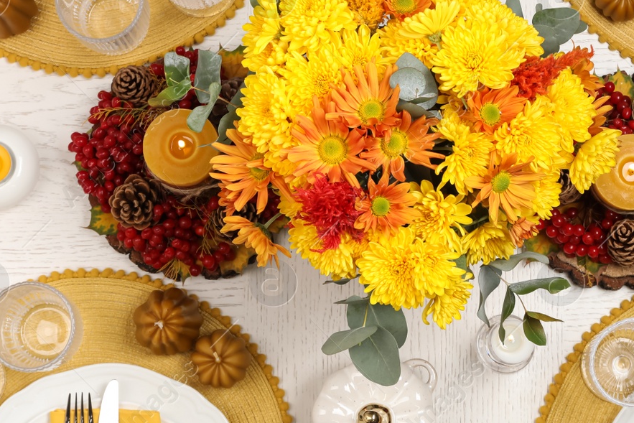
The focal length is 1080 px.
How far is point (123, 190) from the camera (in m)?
0.983
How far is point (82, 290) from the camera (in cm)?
103.3
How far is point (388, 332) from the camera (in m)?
0.834
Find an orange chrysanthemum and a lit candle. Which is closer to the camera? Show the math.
Orange chrysanthemum: at (327, 147), depth ≈ 73.4 cm
Lit candle: at (633, 175), depth ≈ 96.1 cm
Depths: 73.4 < 96.1
Closer: orange chrysanthemum
